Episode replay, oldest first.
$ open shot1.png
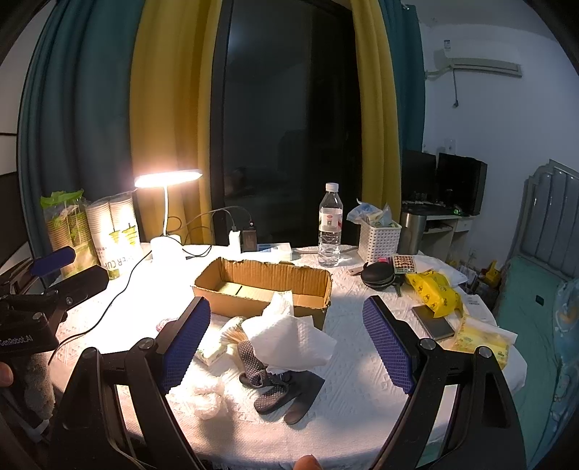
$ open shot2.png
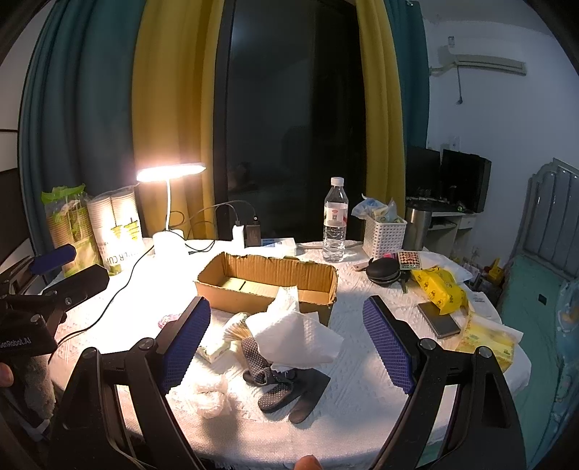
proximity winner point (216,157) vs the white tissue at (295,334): the white tissue at (295,334)
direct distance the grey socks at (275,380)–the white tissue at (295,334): 7.8 cm
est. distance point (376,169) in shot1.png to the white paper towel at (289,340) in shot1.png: 101.5 cm
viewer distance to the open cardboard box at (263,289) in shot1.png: 50.0 cm
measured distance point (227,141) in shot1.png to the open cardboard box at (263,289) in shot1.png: 69.5 cm
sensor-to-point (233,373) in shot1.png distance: 29.0 cm
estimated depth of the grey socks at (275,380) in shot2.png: 25.8 cm
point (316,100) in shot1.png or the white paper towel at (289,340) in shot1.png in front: the white paper towel at (289,340) in shot1.png
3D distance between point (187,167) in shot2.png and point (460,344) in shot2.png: 61.8 cm
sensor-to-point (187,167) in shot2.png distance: 42.8 cm
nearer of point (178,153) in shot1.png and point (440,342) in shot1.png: point (440,342) in shot1.png
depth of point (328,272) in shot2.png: 45.4 cm
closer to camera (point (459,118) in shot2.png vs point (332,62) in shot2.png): point (332,62) in shot2.png
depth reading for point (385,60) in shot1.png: 82.3 cm
